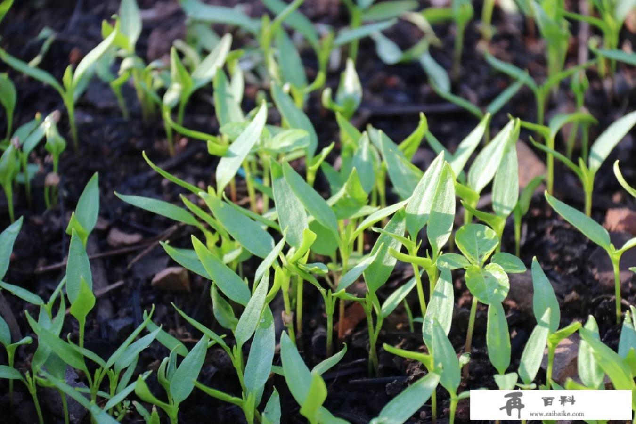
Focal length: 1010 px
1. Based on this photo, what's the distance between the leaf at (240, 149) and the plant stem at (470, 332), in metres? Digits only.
0.11
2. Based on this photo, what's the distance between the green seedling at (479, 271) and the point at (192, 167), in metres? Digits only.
0.17
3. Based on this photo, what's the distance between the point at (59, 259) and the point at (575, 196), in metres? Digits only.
0.22
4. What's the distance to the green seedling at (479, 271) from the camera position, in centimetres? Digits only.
33
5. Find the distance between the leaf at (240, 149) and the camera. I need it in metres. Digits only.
0.38
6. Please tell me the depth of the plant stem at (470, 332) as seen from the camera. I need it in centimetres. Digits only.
35
